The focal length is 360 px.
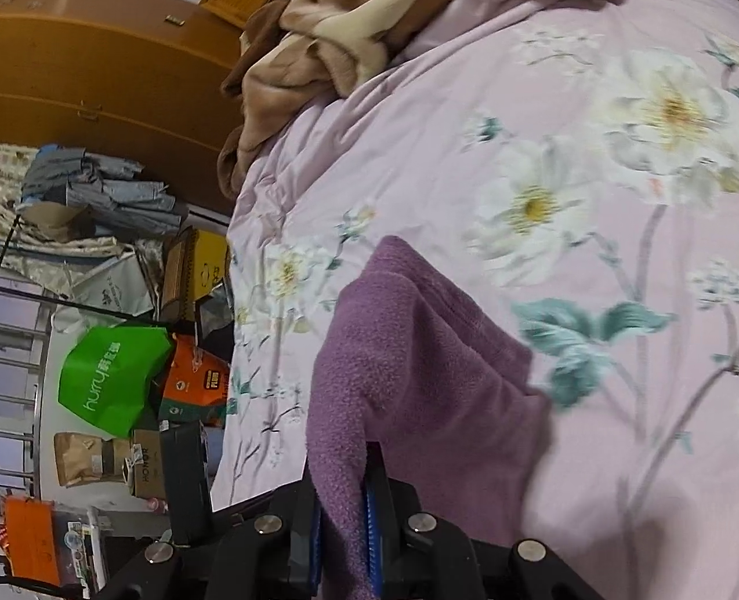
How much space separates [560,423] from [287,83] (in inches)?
26.78

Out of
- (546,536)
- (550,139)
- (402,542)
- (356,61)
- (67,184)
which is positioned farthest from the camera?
(67,184)

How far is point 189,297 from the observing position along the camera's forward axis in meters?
1.22

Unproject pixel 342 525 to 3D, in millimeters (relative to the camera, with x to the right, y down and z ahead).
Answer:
(-6, 57, 78)

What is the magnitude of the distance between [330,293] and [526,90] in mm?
372

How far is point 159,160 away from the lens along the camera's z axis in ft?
4.34

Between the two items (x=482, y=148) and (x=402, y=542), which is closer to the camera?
(x=402, y=542)

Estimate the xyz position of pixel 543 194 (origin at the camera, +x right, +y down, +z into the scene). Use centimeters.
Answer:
(16.8, -10.8, 31.1)

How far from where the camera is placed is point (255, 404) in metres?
0.56

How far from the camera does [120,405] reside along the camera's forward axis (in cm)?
98.3

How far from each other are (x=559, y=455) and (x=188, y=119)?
159.0 centimetres

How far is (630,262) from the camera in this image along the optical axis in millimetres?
238

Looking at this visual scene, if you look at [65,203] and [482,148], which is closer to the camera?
[482,148]

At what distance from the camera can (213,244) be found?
138.3cm

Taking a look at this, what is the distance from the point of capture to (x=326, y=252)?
531 millimetres

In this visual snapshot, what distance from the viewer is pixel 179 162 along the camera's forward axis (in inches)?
53.99

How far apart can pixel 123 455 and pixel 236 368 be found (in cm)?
83.9

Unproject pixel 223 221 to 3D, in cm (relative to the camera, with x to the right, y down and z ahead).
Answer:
(-67.3, -38.8, 156.0)

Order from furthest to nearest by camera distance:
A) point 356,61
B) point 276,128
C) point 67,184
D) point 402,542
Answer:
point 67,184 > point 276,128 > point 356,61 > point 402,542

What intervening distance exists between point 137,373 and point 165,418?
0.641 feet

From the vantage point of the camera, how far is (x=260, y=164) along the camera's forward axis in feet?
2.28

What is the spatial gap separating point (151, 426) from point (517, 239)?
4.264 ft
